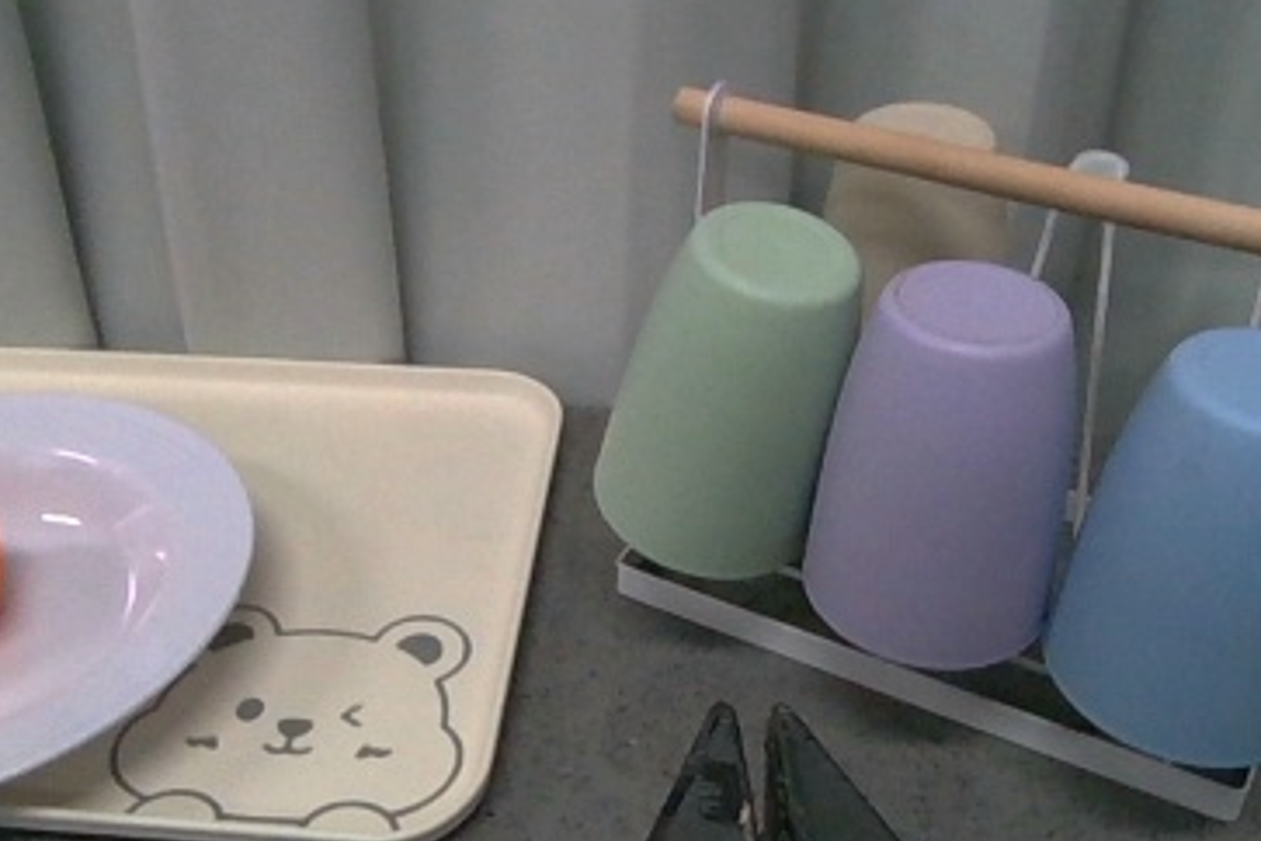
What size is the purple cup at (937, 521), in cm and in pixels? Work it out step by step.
Physical size: about 12.2 cm
Edge pixels: (908, 666), (989, 264)
Apparent size = sqrt((989 - 908)^2 + (666 - 264)^2) = 410 px
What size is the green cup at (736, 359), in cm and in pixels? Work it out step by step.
Physical size: about 12.2 cm
Edge pixels: (682, 573), (776, 206)
Apparent size = sqrt((776 - 682)^2 + (573 - 206)^2) = 379 px
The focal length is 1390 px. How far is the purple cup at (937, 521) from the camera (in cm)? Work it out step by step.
Distance from the camera = focal length * physical size / apparent size = 1390 * 12.2 / 410 = 41.4 cm
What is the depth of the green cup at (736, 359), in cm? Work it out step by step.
Distance from the camera = focal length * physical size / apparent size = 1390 * 12.2 / 379 = 44.7 cm
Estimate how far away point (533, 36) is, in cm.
55.0
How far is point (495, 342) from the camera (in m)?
0.64
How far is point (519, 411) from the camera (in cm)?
63.0
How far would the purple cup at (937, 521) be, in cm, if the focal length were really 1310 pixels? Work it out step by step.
Distance from the camera = focal length * physical size / apparent size = 1310 * 12.2 / 410 = 39.0 cm
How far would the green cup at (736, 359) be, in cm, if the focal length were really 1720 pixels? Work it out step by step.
Distance from the camera = focal length * physical size / apparent size = 1720 * 12.2 / 379 = 55.4 cm
